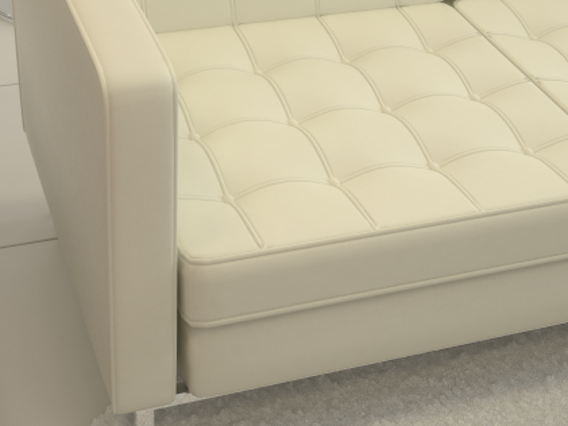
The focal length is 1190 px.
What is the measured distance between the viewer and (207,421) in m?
2.10

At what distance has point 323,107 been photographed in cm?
214

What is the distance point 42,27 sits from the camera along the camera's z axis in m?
2.03

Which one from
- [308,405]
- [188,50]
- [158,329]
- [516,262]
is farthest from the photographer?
[188,50]

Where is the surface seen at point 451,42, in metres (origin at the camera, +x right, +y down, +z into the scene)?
(0.34, -0.34, 2.39)

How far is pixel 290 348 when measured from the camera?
1908 millimetres

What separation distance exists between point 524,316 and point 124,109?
84cm

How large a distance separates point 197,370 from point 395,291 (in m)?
0.33

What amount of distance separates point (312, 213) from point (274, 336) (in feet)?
0.66

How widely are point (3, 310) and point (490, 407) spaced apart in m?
0.93

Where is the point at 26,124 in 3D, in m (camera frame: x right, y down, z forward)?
(-0.54, -0.18, 2.48)

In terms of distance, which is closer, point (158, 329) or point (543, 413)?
point (158, 329)

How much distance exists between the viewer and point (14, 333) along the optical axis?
7.44ft

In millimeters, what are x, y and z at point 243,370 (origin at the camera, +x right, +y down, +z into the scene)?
(-63, 241, 1901)

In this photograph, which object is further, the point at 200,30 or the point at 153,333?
the point at 200,30

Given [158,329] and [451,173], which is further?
[451,173]

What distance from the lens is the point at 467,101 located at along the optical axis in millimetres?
2188

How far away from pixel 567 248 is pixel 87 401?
864mm

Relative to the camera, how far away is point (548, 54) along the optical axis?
2.35 meters

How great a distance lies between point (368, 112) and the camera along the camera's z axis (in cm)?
214

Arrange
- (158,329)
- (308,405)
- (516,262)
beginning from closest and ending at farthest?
(158,329), (516,262), (308,405)

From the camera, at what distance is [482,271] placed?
1.95 m

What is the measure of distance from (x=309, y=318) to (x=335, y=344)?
0.07m
